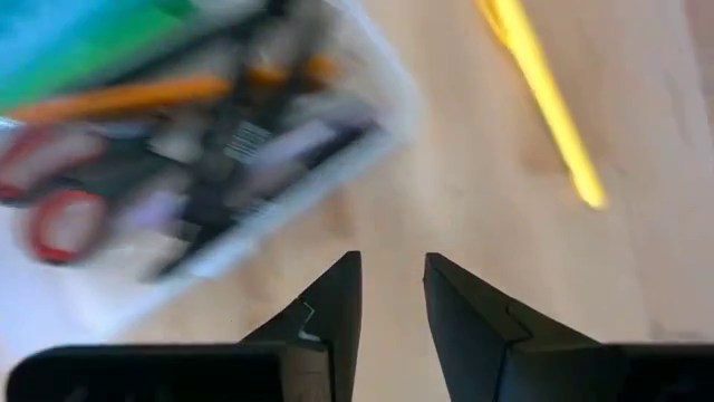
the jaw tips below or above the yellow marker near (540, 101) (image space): Below.
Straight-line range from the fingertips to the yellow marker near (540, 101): 14 cm.
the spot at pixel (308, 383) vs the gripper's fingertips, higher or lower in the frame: Lower.
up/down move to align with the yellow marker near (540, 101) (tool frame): 4 cm up.
